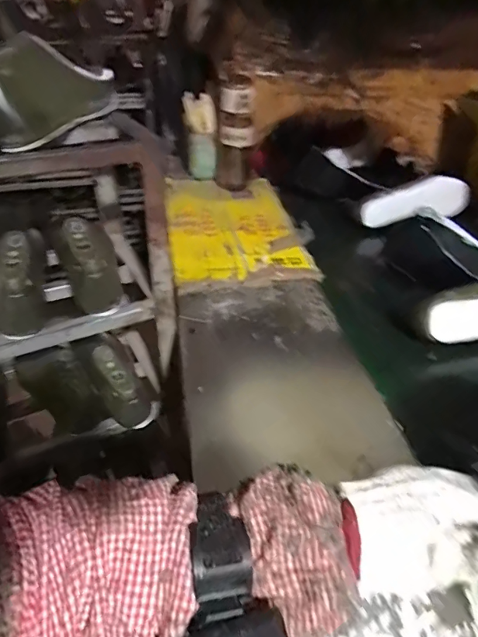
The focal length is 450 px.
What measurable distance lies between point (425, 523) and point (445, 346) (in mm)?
364

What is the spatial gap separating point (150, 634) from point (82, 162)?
1.407ft

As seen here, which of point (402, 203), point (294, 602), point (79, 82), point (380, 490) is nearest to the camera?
point (294, 602)

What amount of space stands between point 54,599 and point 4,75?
1.555 feet

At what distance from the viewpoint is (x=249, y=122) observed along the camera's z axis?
93.5 cm

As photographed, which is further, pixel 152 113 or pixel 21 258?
pixel 152 113

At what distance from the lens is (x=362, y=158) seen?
1.268m

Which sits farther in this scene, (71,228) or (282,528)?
(71,228)

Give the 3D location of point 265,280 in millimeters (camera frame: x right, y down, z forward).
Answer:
(41, -59, 705)

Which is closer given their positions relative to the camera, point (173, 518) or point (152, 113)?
point (173, 518)

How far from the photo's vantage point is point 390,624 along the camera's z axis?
327 mm

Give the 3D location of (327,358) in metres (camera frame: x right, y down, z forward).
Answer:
(0.123, 0.056, 0.625)

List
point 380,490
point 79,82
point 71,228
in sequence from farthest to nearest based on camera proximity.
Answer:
point 71,228 > point 79,82 > point 380,490

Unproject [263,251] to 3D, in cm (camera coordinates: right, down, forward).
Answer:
(4.2, -11.7, 77.7)

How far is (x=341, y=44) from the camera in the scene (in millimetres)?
959

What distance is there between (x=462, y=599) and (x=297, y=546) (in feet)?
0.577

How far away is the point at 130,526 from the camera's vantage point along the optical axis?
0.830 feet

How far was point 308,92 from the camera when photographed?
1000 millimetres

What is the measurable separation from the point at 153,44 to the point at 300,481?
235.1 cm

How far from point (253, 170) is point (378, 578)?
0.866 m

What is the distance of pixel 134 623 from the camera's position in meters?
0.241

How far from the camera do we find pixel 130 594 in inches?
9.54

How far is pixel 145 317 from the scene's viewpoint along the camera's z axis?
0.627 meters
